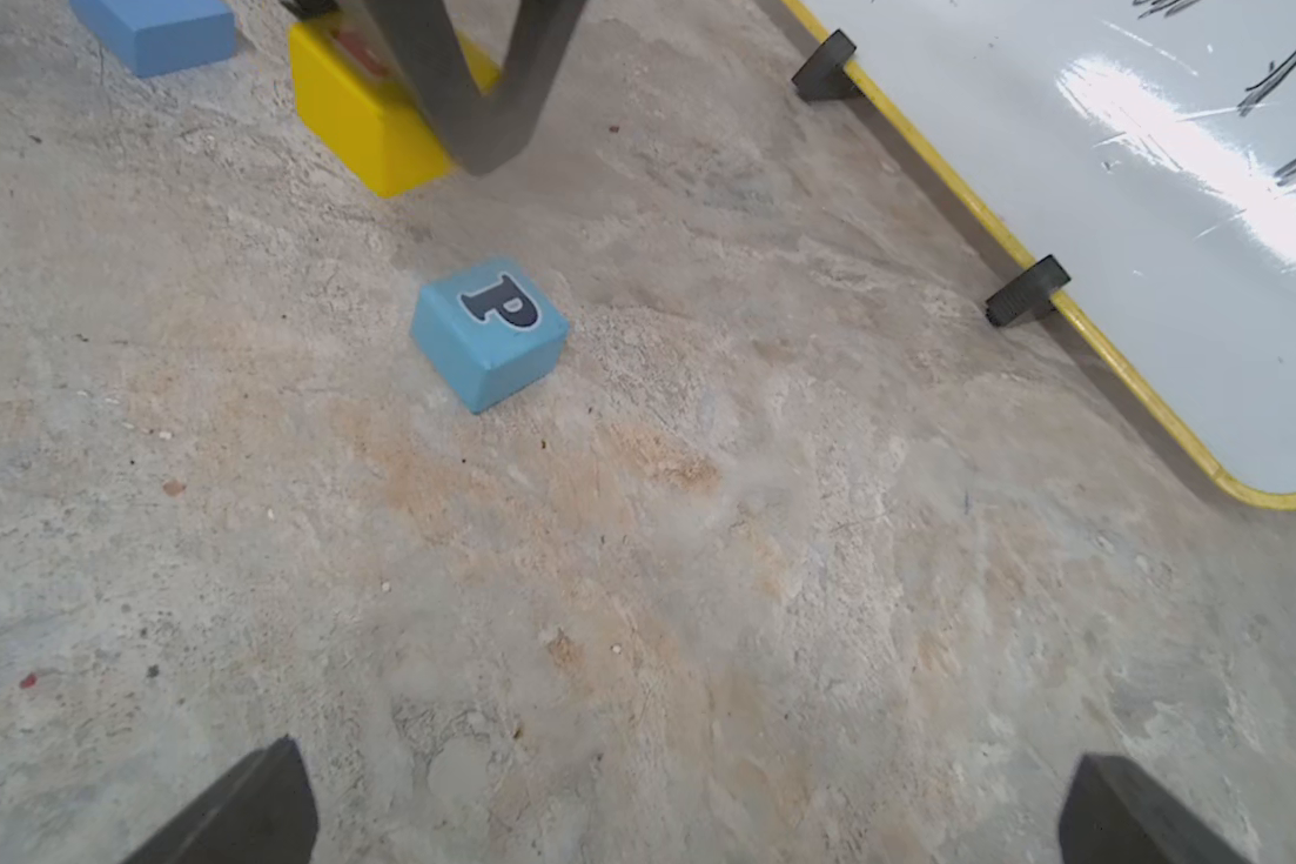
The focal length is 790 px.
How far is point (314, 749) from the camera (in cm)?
14.9
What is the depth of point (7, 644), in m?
0.140
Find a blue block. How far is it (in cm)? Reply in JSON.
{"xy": [484, 327], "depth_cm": 20.2}
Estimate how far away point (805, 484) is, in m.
0.240
